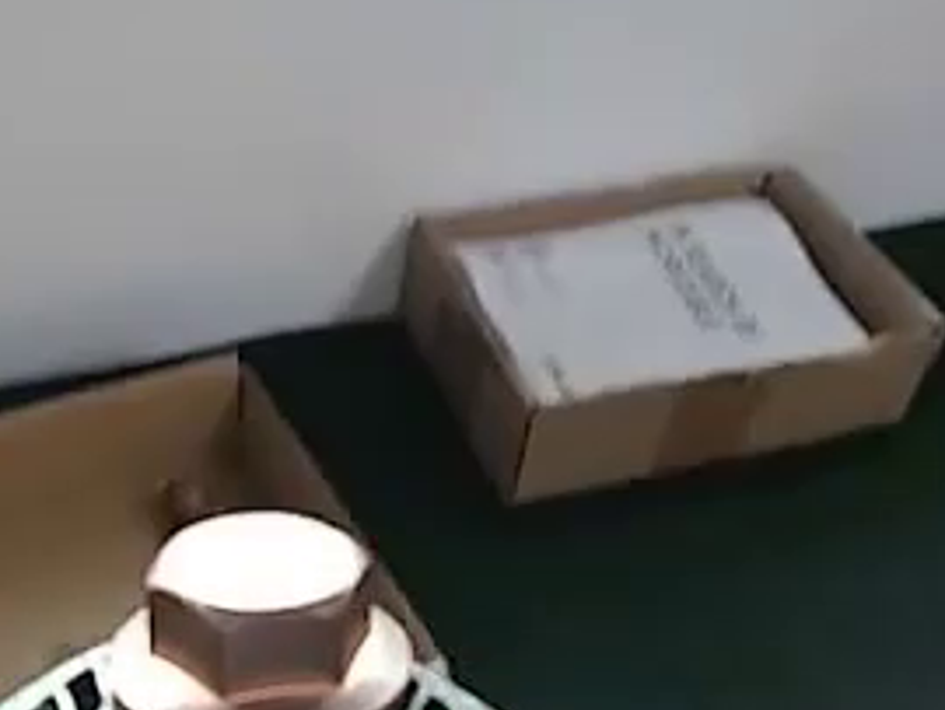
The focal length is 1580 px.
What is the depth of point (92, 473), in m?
0.539
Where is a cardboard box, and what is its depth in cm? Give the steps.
Location: (666, 424)
Edges: (435, 367), (902, 276)
Apparent span = sqrt((902 - 435)**2 + (367 - 276)**2) = 476 px
Physical span ~ 18.9 cm
Depth = focal length * physical span / apparent span = 1580 * 18.9 / 476 = 62.7 cm
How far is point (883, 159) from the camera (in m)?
0.701
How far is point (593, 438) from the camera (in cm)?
56.9
